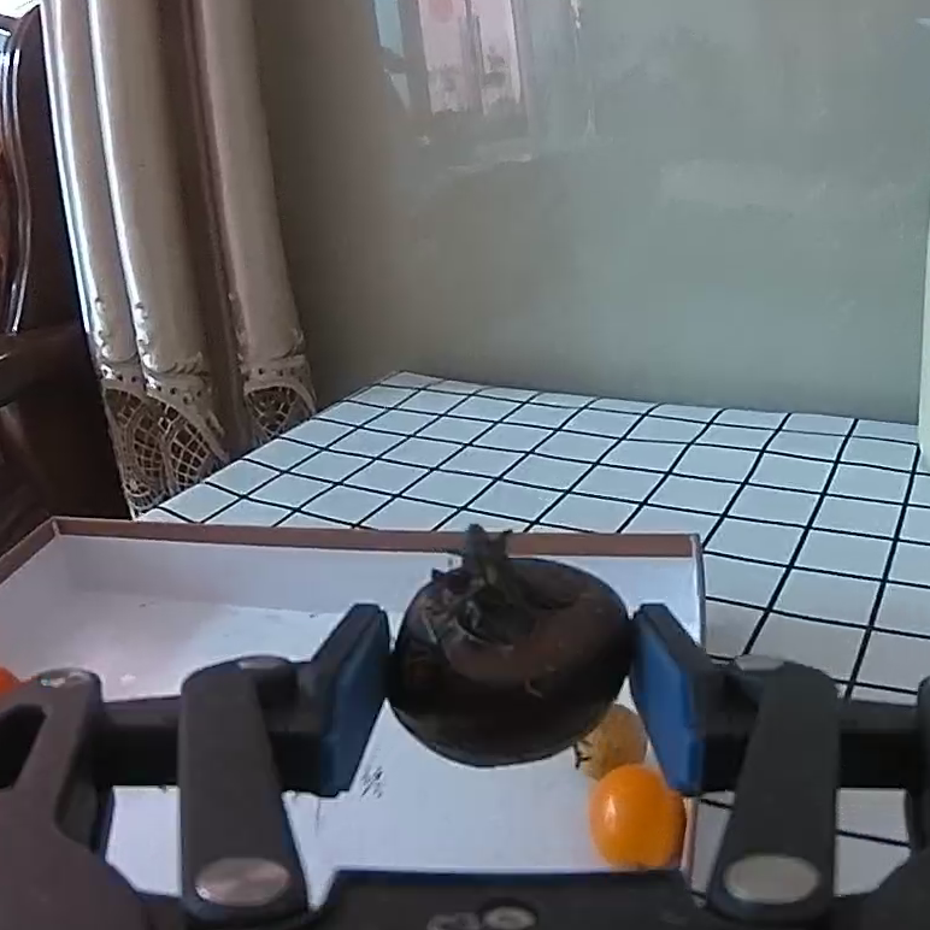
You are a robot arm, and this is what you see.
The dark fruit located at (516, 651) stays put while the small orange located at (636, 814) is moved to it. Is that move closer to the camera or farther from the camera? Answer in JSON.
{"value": "closer"}

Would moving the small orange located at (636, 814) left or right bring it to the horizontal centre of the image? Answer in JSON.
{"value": "left"}

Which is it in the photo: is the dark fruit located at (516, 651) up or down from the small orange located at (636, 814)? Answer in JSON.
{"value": "up"}

